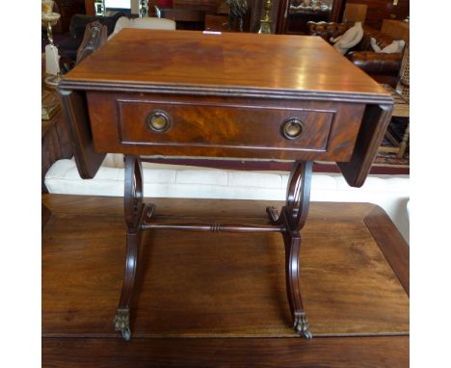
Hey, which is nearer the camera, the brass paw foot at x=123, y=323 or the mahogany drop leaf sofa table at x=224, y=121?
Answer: the mahogany drop leaf sofa table
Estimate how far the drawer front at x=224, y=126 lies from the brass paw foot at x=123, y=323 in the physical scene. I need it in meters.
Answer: about 0.436 meters
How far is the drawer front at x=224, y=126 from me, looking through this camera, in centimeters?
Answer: about 82.5 centimeters
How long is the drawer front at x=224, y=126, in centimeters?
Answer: about 44.3 centimeters
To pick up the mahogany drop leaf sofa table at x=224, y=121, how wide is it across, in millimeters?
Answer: about 538 millimeters
